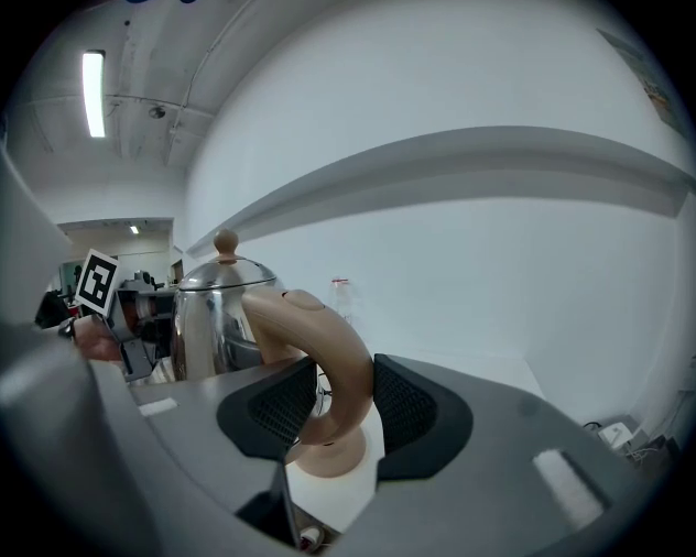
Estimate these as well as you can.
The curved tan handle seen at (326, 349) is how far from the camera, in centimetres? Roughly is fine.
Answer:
8 centimetres
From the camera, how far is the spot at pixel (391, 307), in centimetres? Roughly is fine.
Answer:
65 centimetres
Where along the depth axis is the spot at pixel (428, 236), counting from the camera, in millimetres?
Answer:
541 millimetres
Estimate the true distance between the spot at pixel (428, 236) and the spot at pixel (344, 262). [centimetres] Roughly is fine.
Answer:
37 centimetres
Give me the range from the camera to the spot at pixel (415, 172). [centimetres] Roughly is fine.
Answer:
51 centimetres
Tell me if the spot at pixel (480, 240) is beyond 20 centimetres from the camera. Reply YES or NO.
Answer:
YES
